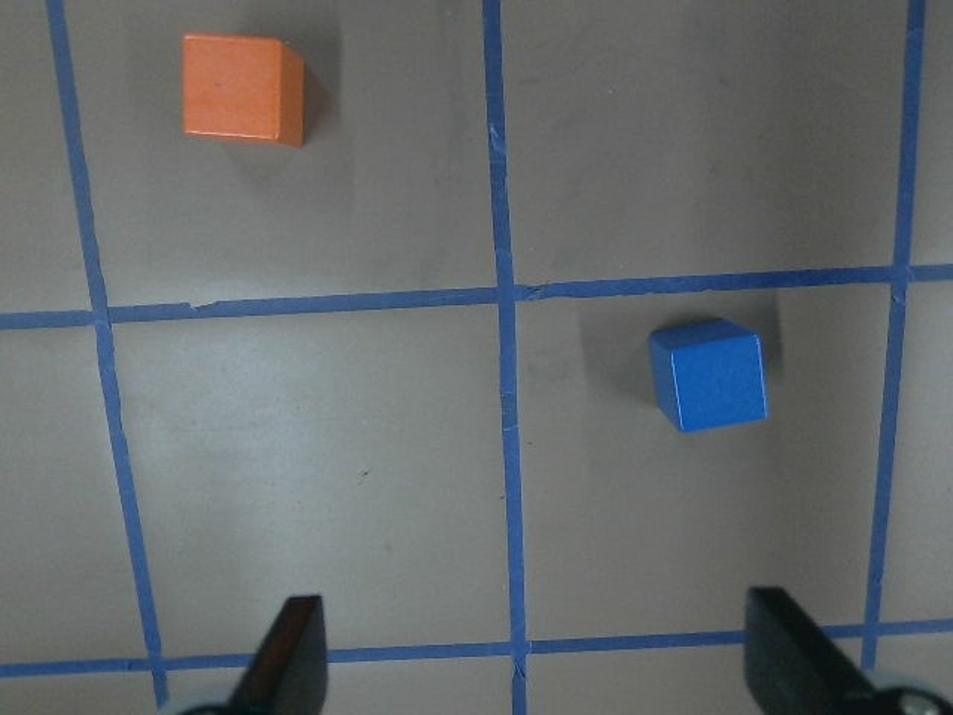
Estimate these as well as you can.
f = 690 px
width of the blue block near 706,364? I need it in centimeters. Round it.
Approximately 6 centimeters.
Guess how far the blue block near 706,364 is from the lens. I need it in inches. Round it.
Maybe 15 inches.
